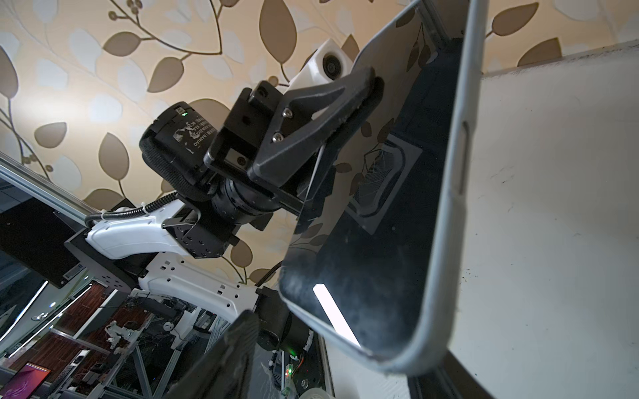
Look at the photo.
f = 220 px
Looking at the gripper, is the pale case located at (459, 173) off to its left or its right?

right

